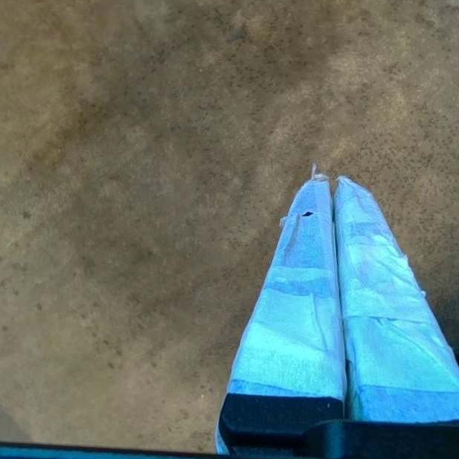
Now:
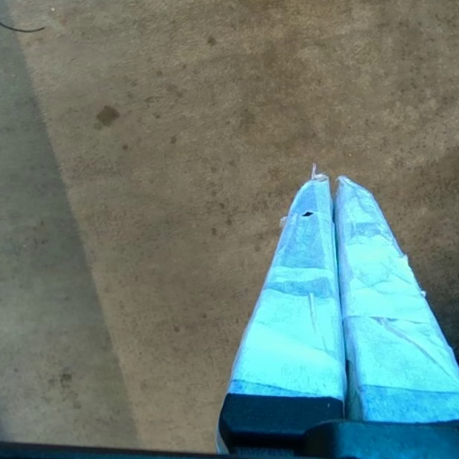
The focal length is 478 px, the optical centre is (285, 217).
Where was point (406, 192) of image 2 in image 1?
[254, 265]
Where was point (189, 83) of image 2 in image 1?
[27, 255]
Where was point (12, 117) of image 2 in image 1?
out of view
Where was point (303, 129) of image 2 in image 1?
[138, 251]
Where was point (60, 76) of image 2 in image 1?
out of view
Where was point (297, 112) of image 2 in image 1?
[127, 240]
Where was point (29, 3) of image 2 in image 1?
out of view
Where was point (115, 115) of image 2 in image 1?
out of view
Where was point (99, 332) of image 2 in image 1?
out of view
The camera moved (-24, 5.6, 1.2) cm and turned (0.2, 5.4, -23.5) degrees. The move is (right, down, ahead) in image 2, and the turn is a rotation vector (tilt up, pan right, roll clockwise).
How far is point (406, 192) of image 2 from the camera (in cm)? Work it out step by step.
In image 1: (254, 265)
Lens distortion: small
Corrected for the turn = (254, 265) rotated by (-0.2, -5.4, 23.5) degrees = (192, 241)
Disparity in x = 192 - 406 = -214 px
Pixels from centre = 192 - 285 = -93 px
Depth = (focal length * move right - pixels from centre * move ahead) / disparity = (478 * (-24) - (-93) * 1.2) / (-214) = (-11472 - (-111.6)) / (-214) = -11360.4 / (-214) = 53.1 cm
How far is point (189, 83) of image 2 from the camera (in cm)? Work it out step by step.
In image 1: (27, 255)
Lens distortion: small
Corrected for the turn = (27, 255) rotated by (-0.2, -5.4, 23.5) degrees = (-27, 137)
Disparity in x = -27 - 189 = -216 px
Pixels from centre = -27 - 285 = -312 px
Depth = (focal length * move right - pixels from centre * move ahead) / disparity = (478 * (-24) - (-312) * 1.2) / (-216) = (-11472 - (-374.4)) / (-216) = -11097.6 / (-216) = 51.4 cm
